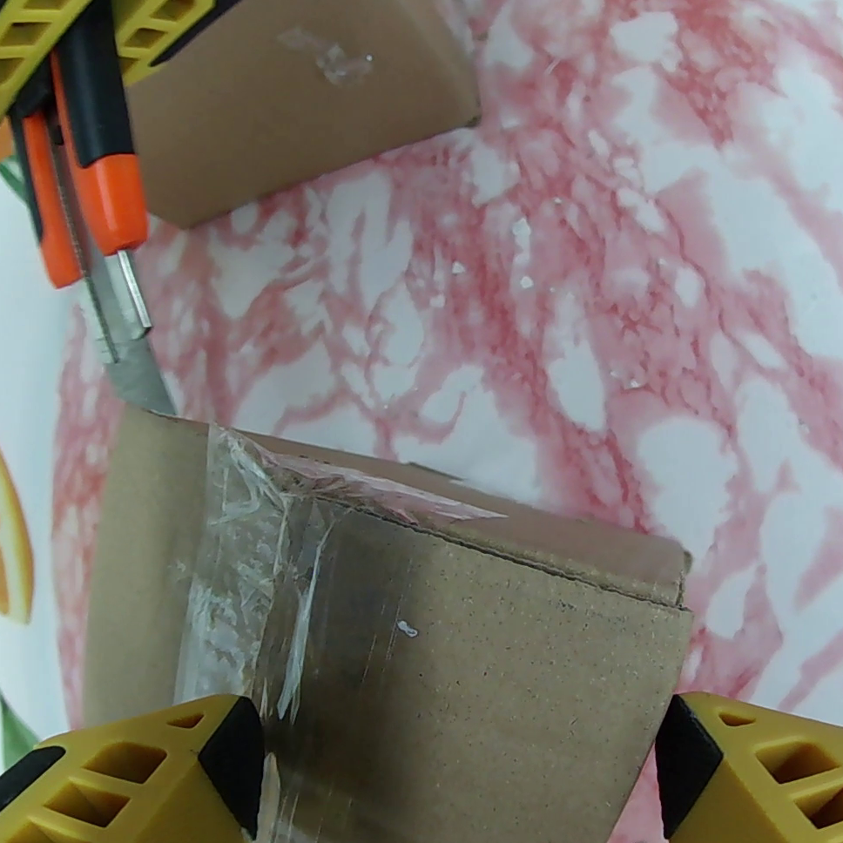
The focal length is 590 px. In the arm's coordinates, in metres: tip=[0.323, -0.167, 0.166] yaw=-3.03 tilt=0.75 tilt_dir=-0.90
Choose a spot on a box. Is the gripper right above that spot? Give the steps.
Box: pixel (299, 85)
Spot straight below the gripper: (426, 711)
Offset right in the picture ≈ -0.112 m
Offset up in the picture ≈ 0.241 m
Picture right, in the arm's axes = (cos(yaw), sin(yaw)) = (cos(-3.03), sin(-3.03)) = (-0.994, -0.111)
Picture up, in the arm's axes = (-sin(yaw), cos(yaw)) = (0.111, -0.994)
Move = offset right × picture right + offset up × picture up = -0.112 × (-0.994, -0.111) + 0.241 × (0.111, -0.994) = (0.138, -0.227) m
New position = tip + move = (0.323, -0.167) + (0.138, -0.227) = (0.461, -0.394) m
Length of the move = √(0.138² + (-0.227)²) = 0.266 m
Lined up (within 0.02 m)? 0.266 ≥ 0.02, so no
